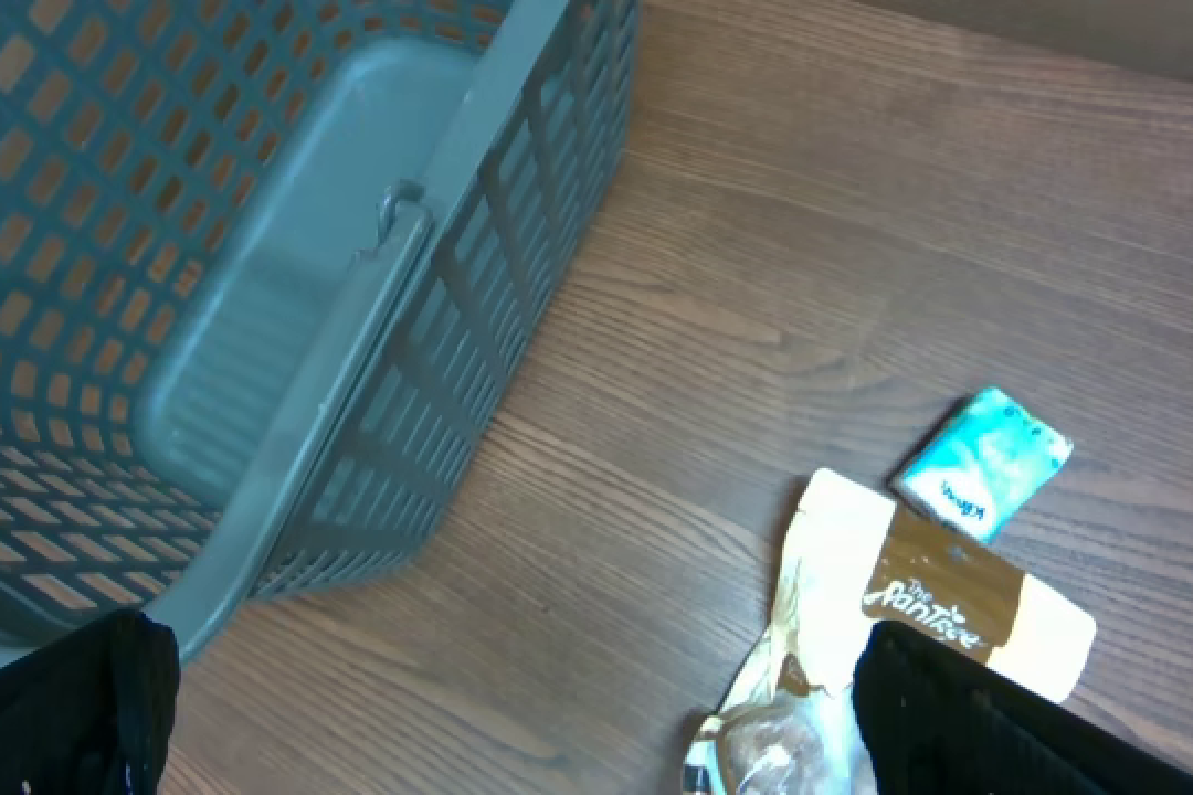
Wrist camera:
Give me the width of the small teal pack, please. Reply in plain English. I'd say 7.6 centimetres.
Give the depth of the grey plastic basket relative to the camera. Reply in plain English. 49.4 centimetres or so.
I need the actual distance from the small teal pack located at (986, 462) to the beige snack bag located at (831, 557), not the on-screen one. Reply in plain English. It's about 9.9 centimetres.
